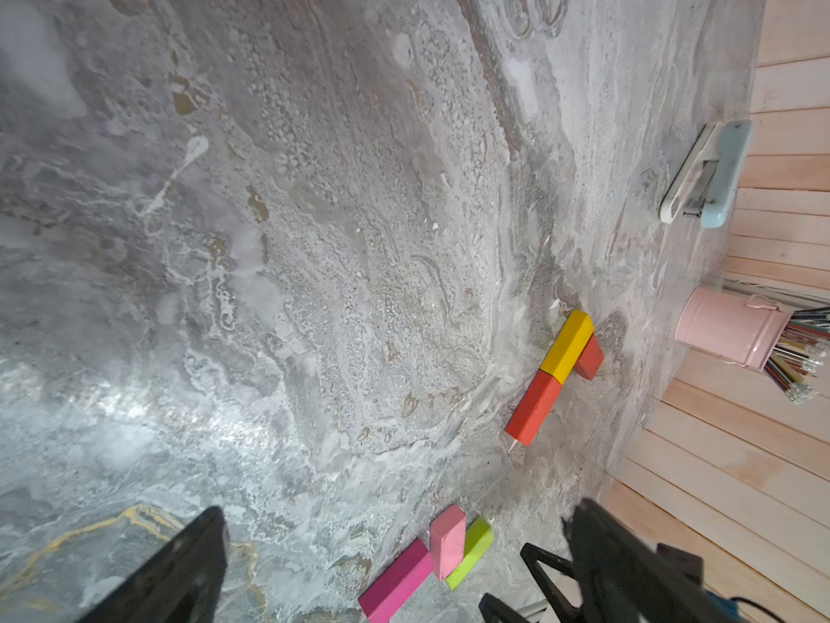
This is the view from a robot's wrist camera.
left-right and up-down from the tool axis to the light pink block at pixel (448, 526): right by 1.5 inches / down by 6.9 inches
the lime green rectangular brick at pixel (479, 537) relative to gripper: right by 2.9 inches / down by 8.9 inches / forward by 5.5 inches
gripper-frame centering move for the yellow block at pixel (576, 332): right by 6.0 inches / down by 2.3 inches
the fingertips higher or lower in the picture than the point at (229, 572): higher
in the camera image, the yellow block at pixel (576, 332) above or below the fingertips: above
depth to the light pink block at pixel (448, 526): 11.0 inches
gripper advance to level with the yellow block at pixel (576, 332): 7.9 inches
